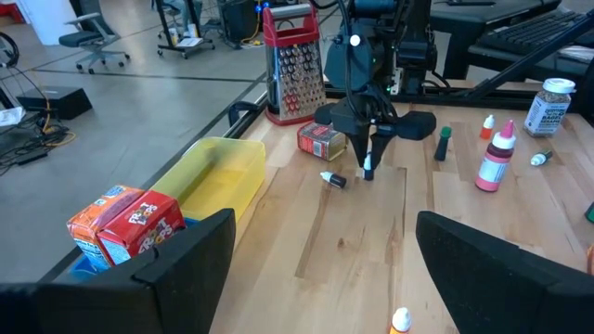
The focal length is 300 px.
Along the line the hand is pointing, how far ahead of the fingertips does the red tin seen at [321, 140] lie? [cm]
38.6
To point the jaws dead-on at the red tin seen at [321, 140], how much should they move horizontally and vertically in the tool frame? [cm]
right 2.5; down 6.7
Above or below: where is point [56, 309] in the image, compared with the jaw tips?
below
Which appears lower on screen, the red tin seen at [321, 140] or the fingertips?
the fingertips
